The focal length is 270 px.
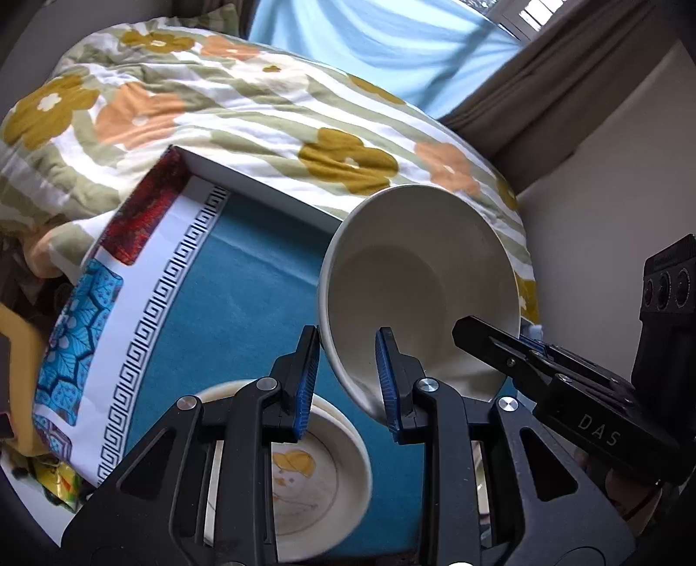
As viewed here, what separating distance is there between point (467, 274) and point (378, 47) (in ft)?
4.32

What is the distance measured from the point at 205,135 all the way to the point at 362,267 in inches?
25.39

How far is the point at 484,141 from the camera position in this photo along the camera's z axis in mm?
1087

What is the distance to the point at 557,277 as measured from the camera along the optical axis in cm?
87.6

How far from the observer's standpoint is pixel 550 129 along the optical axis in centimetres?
87.5

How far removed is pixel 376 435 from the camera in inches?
11.49

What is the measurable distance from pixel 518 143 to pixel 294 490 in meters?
1.51

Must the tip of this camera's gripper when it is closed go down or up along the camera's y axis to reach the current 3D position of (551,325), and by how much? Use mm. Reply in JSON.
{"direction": "down", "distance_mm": 174}

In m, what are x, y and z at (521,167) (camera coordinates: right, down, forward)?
(0.911, -0.552, 1.105)

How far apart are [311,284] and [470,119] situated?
1.20 m

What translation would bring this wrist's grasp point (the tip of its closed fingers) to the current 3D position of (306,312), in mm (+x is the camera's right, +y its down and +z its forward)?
(-46, 11, 173)

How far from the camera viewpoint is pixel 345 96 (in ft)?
2.61

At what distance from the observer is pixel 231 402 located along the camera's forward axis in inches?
2.86

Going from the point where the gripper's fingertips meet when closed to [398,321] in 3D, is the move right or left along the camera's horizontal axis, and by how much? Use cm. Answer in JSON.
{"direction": "right", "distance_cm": 3.1}

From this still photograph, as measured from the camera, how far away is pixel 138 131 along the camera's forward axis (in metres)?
0.47

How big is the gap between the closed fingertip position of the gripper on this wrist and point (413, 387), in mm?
56

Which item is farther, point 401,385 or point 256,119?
point 256,119

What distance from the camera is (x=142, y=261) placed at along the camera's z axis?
0.776 ft

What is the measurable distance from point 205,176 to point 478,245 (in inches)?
12.65

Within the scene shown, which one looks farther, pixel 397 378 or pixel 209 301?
pixel 209 301

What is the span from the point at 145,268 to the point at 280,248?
16.8cm

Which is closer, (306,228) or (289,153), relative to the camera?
(306,228)

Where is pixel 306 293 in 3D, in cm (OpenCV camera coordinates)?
(-4.8, 2.4, 31.3)

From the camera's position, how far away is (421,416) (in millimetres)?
70

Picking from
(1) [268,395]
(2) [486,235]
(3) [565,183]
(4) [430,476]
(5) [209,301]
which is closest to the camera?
(4) [430,476]

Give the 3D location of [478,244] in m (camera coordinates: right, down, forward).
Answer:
(0.080, -0.018, 0.150)

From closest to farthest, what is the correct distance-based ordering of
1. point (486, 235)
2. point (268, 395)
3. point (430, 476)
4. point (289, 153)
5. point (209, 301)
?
1. point (430, 476)
2. point (268, 395)
3. point (486, 235)
4. point (209, 301)
5. point (289, 153)
